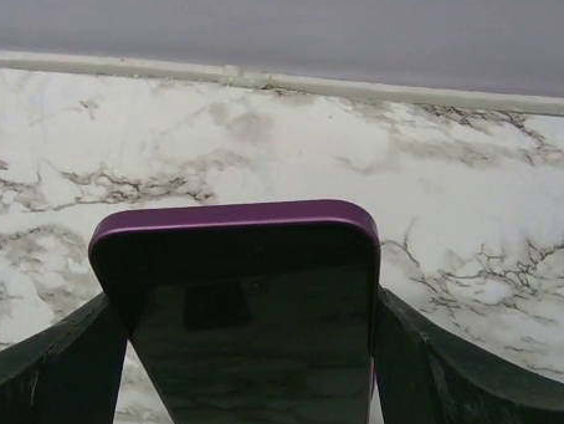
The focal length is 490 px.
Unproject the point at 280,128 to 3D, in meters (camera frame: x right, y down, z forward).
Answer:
(-0.001, -0.051, 0.304)

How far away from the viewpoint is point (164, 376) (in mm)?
150

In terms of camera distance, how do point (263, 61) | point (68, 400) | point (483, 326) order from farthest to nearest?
point (263, 61)
point (483, 326)
point (68, 400)

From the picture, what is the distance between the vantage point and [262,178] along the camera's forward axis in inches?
11.64

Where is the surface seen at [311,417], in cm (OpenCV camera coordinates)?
(1.0, 7.2, 16.7)

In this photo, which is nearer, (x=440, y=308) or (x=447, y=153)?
(x=440, y=308)

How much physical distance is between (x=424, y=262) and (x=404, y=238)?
18mm

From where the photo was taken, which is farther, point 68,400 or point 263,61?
point 263,61

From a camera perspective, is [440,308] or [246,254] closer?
[246,254]

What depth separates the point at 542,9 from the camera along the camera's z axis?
0.242 m

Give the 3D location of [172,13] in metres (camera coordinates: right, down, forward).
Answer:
(-0.064, -0.115, 0.287)

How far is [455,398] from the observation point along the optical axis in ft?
0.256

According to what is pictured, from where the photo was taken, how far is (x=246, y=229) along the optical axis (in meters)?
0.111

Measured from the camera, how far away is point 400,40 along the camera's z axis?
279 mm

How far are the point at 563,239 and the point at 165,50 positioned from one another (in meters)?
0.264

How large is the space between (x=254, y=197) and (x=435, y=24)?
0.446ft

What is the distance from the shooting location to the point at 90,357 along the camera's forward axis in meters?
0.109

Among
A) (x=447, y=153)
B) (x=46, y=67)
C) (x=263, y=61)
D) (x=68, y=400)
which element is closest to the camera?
(x=68, y=400)

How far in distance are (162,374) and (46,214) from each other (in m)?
0.197

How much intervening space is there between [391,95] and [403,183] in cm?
5.8

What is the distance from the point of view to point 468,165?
28.5cm

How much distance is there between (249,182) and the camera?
296 mm

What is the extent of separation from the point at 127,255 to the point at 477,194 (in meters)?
0.221
